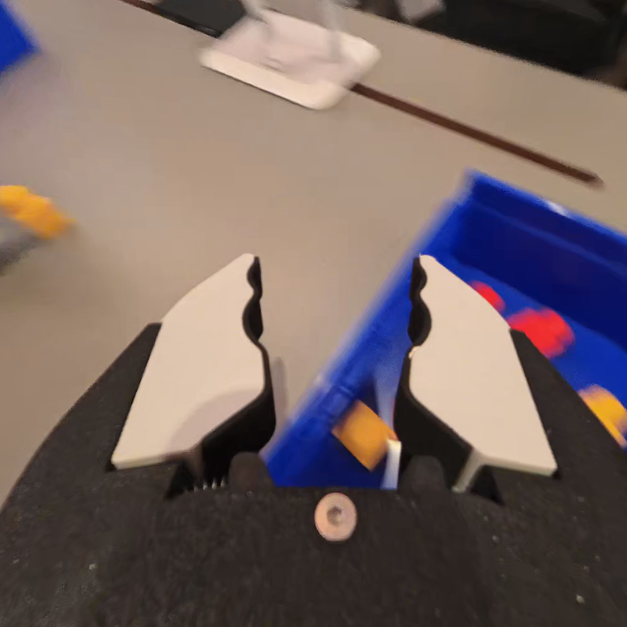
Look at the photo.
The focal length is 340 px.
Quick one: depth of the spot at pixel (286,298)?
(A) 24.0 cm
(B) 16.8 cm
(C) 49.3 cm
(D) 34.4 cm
(D)
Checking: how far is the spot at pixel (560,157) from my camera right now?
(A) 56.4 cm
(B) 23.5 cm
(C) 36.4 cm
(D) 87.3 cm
(C)
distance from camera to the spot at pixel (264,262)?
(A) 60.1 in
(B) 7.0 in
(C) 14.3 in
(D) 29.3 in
(C)
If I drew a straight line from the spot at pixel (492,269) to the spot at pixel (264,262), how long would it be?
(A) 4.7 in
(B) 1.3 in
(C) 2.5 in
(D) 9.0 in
(D)
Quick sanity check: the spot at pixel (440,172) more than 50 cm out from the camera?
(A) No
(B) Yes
(A)
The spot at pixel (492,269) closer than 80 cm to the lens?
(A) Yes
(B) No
(A)
